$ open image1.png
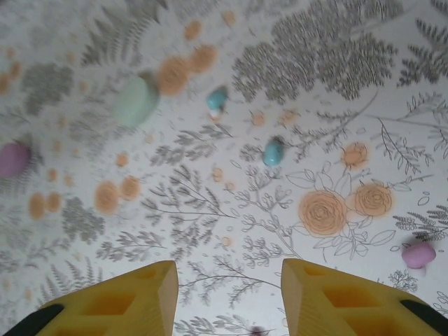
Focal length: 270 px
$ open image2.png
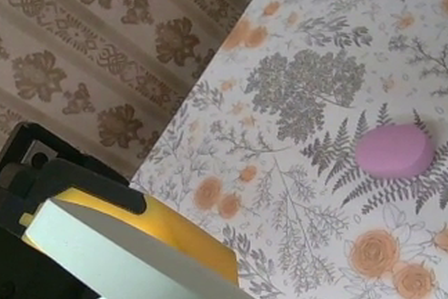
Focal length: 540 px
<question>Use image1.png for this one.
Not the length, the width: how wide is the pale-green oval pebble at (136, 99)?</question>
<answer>about 4.1 centimetres</answer>
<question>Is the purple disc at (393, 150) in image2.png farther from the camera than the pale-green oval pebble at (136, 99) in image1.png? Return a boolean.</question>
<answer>true</answer>
